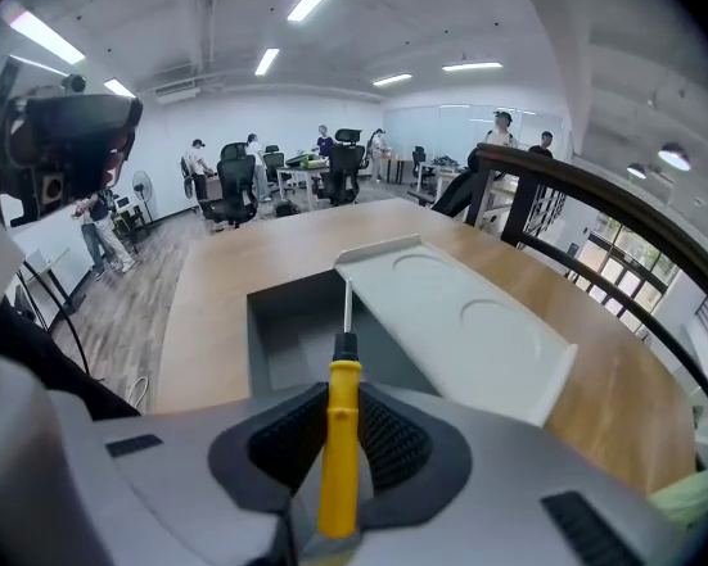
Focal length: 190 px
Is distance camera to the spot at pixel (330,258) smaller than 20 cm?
No.
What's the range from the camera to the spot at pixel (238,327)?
23.9 cm.
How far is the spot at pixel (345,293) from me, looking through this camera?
26.5 cm.
